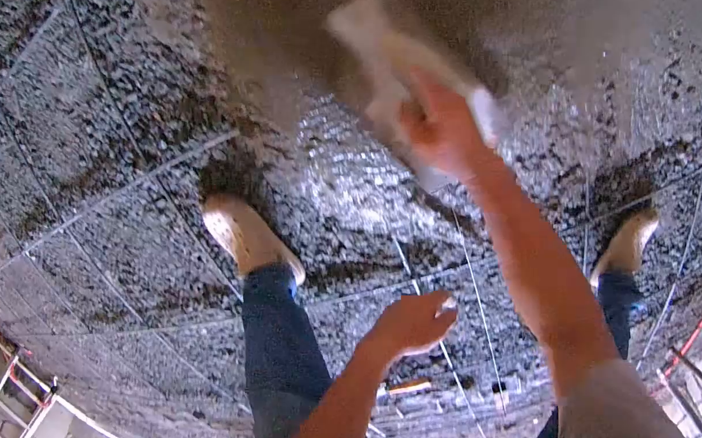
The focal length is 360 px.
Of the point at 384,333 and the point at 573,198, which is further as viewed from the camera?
the point at 573,198

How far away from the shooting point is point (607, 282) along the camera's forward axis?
71.4 cm

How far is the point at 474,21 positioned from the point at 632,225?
0.625m

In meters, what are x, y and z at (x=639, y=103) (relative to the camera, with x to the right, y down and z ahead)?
(0.524, -0.196, 0.458)

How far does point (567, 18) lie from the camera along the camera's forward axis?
36.3cm

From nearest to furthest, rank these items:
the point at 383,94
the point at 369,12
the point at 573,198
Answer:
the point at 369,12 < the point at 383,94 < the point at 573,198

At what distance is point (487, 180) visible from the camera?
35.6 cm

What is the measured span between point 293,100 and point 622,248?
0.786 meters

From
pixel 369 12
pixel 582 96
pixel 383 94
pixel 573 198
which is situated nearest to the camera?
pixel 369 12

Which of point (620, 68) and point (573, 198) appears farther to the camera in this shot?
point (573, 198)

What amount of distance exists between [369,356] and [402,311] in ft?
0.244

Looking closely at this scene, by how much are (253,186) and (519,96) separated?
1.616 feet

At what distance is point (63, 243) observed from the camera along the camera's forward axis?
31.65 inches

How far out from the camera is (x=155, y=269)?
0.829 meters

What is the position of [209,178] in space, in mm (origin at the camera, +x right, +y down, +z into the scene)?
(-277, -73, 651)

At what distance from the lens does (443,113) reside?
35.3cm

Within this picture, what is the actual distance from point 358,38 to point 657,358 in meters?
2.018

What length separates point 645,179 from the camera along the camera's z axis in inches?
23.80

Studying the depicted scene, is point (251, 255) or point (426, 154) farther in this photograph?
point (251, 255)

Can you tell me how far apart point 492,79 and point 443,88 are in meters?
0.116

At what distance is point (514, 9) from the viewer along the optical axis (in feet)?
1.196

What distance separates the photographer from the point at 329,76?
415mm

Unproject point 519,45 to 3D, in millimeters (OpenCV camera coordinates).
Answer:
(224, -228, 392)
